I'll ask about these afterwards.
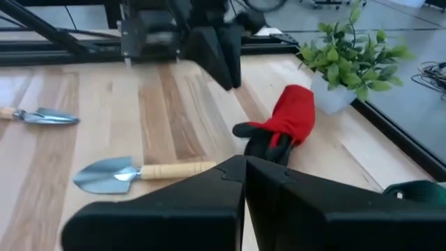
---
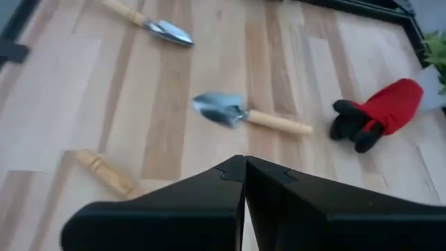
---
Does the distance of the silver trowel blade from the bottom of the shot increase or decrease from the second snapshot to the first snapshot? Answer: decrease
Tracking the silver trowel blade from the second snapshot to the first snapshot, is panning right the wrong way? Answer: yes
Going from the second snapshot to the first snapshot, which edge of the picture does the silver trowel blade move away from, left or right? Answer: right
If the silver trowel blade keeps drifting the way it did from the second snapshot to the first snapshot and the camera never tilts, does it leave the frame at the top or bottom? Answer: bottom
